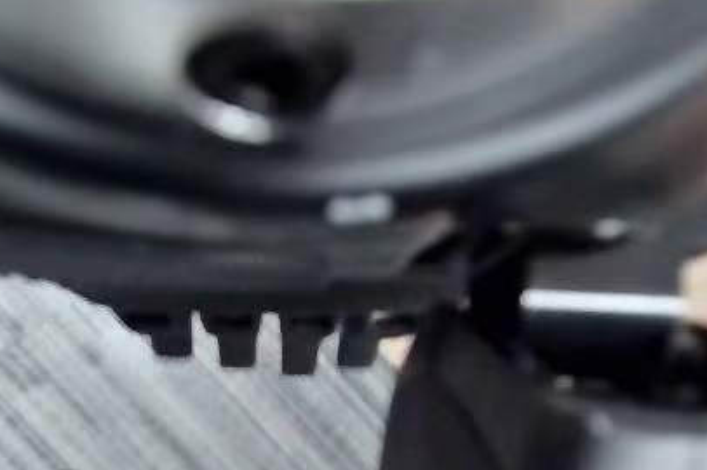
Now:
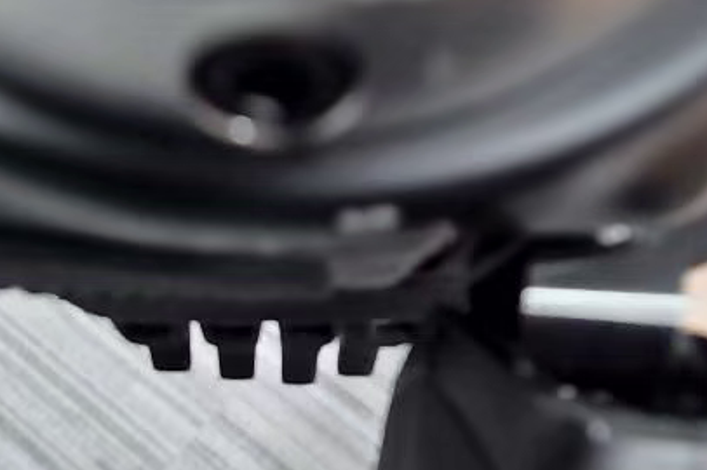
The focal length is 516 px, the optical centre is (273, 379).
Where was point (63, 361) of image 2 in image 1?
hidden
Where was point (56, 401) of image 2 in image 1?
hidden
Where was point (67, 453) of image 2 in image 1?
hidden
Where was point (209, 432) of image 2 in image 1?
hidden
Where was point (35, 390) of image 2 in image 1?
hidden
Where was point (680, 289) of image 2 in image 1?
on the gripper
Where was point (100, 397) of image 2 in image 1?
hidden
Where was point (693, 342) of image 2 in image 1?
on the gripper
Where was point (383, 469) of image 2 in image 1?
on the gripper
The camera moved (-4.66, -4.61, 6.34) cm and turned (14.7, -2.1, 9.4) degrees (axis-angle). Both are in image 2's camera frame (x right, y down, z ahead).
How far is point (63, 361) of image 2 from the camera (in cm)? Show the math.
Match in image 1: hidden, so can't triangulate
Depth ~ 57.7 cm
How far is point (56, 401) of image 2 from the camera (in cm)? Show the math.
Match in image 1: hidden, so can't triangulate
Depth ~ 55.6 cm
